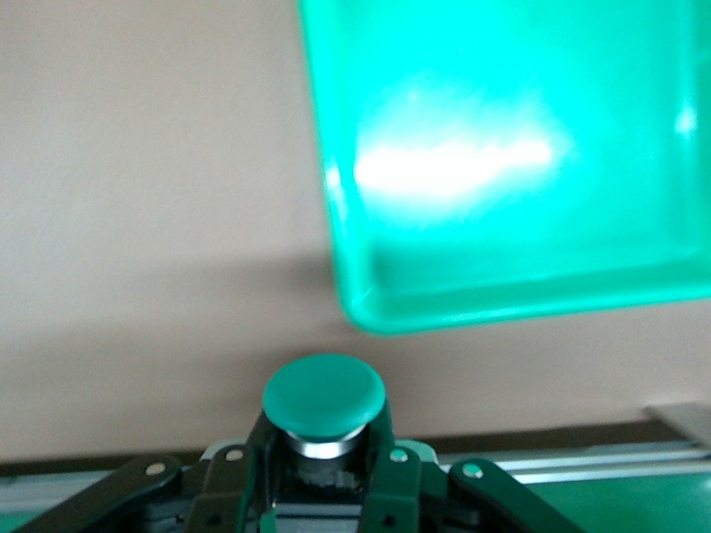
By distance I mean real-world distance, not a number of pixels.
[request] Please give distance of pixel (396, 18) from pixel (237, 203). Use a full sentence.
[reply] The distance separating pixel (396, 18) and pixel (237, 203) is roughly 157 millimetres.
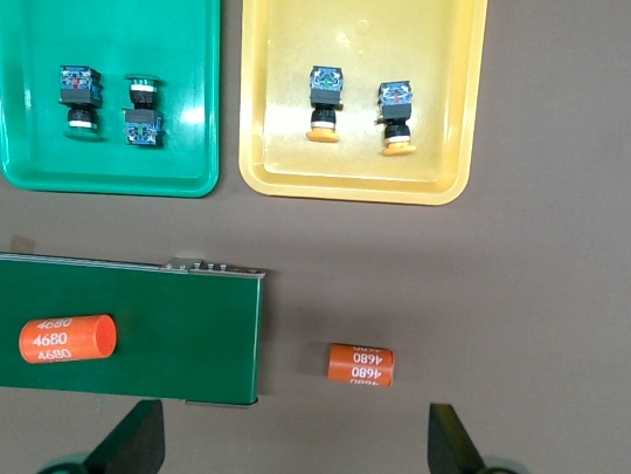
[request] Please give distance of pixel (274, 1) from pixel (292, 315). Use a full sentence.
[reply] The distance separating pixel (274, 1) and pixel (292, 315) is roughly 371 millimetres.
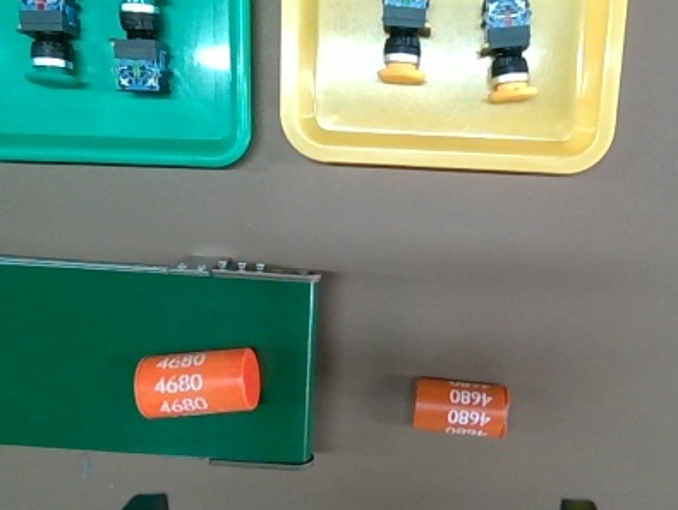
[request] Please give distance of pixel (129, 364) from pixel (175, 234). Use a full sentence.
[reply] The distance separating pixel (129, 364) and pixel (175, 234) is roughly 117 millimetres.
